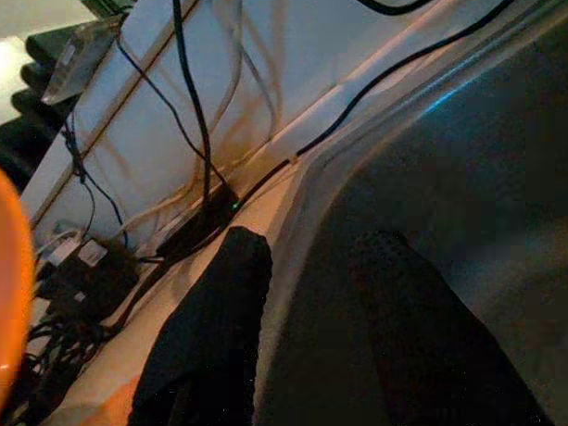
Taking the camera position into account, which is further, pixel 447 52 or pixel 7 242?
pixel 447 52

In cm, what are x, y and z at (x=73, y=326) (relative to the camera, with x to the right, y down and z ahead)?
(-31.9, 17.2, 56.0)

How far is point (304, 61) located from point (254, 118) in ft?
0.314

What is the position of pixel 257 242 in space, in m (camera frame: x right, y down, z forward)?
(-0.007, 0.007, 0.094)

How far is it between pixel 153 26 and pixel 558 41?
370 millimetres

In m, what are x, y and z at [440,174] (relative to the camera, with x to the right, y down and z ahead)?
(0.132, -0.032, 0.308)

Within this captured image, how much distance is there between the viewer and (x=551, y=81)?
0.842 ft

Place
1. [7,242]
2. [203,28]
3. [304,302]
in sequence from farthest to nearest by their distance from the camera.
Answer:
[203,28] → [304,302] → [7,242]

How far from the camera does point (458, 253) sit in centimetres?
32.7

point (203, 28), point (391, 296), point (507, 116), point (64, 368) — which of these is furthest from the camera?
point (64, 368)

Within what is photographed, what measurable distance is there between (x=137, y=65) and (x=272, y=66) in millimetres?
159

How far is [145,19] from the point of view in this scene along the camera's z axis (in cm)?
39.4

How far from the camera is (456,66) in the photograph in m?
0.290

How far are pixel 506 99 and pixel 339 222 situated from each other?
155 mm

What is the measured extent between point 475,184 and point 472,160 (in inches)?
0.87

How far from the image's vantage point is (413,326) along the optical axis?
0.068m

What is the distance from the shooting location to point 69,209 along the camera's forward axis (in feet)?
2.171

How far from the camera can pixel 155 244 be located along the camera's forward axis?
2.022ft

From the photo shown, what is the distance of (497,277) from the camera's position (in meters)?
0.325

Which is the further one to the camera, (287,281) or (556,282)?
(556,282)

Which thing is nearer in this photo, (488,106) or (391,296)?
(391,296)

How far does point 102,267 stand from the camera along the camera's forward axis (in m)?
0.616

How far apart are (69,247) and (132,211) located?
118 millimetres
